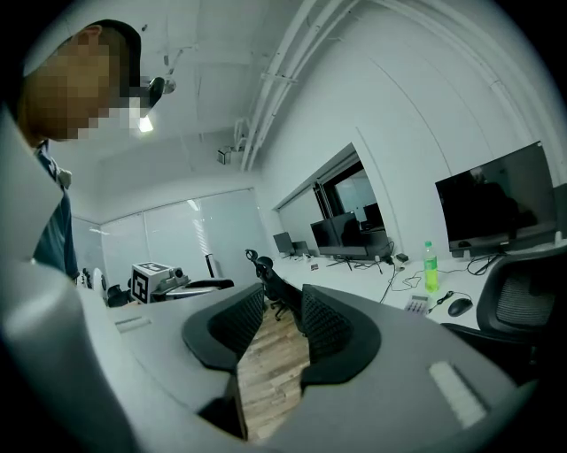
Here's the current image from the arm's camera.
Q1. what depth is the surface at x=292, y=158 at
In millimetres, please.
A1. 1813 millimetres.

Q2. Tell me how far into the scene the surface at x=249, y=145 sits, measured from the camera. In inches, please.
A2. Approximately 82.1 inches.

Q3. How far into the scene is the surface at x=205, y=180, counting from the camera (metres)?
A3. Close to 2.498 metres.

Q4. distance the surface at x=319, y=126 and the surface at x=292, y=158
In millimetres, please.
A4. That's roughly 637 millimetres.

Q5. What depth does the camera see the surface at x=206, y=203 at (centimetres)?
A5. Estimated at 243.3 centimetres.

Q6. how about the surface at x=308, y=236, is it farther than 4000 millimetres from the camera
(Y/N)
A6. N.

